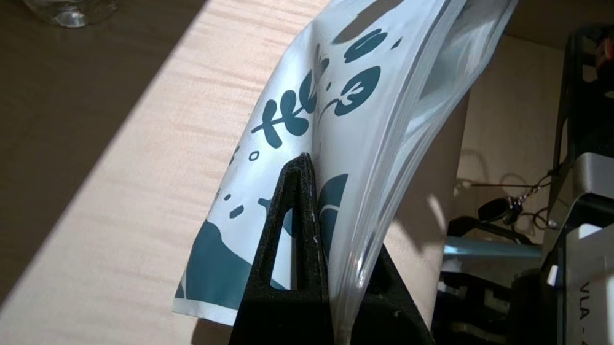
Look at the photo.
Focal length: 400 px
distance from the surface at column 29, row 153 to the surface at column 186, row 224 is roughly 104 mm
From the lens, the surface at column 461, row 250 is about 790 mm away.
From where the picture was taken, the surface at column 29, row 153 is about 221 mm away.
